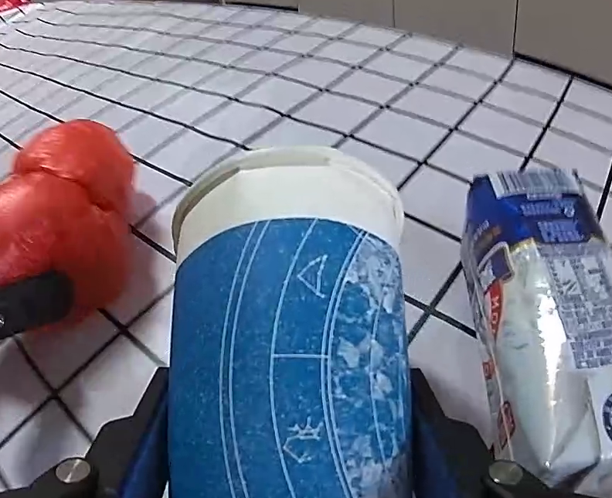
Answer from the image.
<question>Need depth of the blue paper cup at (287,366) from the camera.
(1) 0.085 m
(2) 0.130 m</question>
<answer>(1) 0.085 m</answer>
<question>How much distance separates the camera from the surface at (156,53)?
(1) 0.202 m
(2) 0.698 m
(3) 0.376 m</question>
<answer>(3) 0.376 m</answer>
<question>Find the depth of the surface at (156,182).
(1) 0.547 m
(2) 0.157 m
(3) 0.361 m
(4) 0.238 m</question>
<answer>(4) 0.238 m</answer>
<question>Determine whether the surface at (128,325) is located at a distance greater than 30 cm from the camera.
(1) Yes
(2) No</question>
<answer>(2) No</answer>
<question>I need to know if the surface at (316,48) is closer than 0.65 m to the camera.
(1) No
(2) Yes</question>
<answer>(2) Yes</answer>
